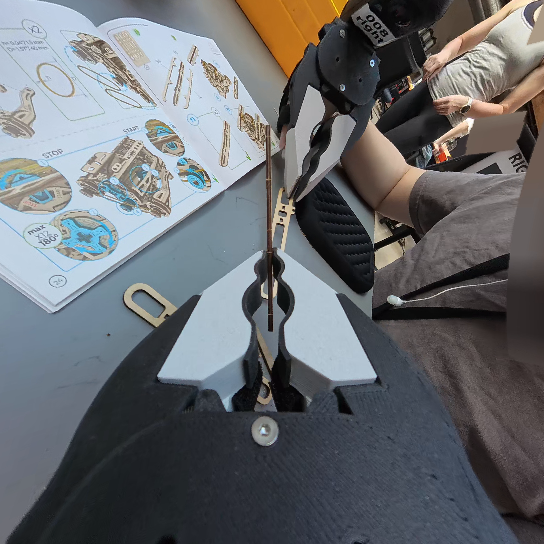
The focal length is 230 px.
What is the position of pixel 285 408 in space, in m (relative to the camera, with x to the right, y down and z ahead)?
(0.011, 0.110, 0.183)

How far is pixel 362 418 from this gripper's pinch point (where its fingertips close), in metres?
0.112

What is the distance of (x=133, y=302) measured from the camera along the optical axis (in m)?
0.132

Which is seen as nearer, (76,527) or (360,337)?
(76,527)

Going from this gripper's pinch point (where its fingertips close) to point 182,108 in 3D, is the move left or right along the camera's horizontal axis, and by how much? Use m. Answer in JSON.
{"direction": "left", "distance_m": 0.076}

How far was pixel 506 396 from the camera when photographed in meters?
0.203

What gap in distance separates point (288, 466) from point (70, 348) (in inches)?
4.75

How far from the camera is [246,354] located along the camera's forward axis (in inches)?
2.81

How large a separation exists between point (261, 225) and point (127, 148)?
124mm

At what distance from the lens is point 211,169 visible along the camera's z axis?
20.5cm

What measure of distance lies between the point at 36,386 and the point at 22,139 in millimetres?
121

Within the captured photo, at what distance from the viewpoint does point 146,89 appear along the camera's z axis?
18.3 centimetres

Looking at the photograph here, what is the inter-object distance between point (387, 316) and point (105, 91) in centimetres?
38.3

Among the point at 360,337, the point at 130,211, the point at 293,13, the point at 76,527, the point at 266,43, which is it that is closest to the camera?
the point at 76,527

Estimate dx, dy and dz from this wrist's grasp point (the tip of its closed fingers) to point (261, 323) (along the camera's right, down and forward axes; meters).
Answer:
(-0.009, 0.059, 0.045)

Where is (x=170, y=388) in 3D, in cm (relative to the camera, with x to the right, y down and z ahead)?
(-2.8, 3.2, 6.3)

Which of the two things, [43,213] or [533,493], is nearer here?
[43,213]

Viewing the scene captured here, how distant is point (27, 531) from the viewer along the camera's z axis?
0.134 feet

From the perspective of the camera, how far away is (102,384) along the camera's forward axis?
115 millimetres

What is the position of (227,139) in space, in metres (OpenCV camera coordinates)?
(-0.043, -0.128, 0.221)

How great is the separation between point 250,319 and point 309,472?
0.048 metres

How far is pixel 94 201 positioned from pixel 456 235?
0.402 metres

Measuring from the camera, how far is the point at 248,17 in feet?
1.132

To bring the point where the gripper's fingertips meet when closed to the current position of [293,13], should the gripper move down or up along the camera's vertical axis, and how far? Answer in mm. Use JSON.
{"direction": "up", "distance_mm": 353}

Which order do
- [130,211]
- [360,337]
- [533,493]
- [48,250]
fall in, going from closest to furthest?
[360,337]
[48,250]
[130,211]
[533,493]

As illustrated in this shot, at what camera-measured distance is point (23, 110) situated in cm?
12.0
